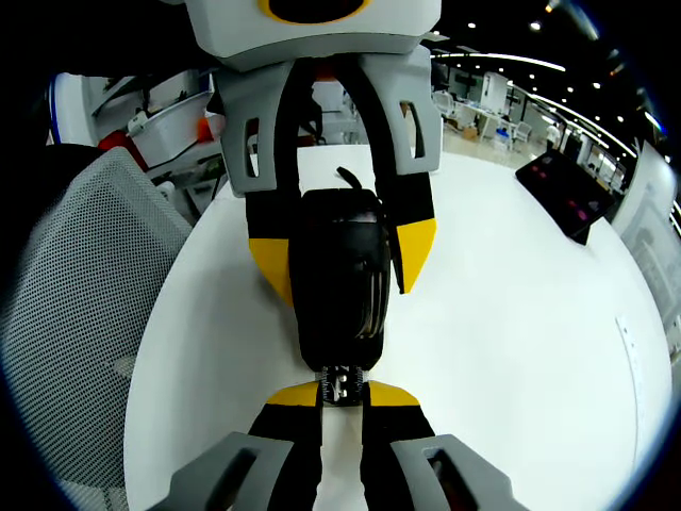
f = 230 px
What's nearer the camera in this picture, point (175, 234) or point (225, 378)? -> point (225, 378)
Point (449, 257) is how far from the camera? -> 19.6 cm
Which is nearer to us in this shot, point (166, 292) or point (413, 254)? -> point (413, 254)
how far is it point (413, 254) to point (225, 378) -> 14.3 cm
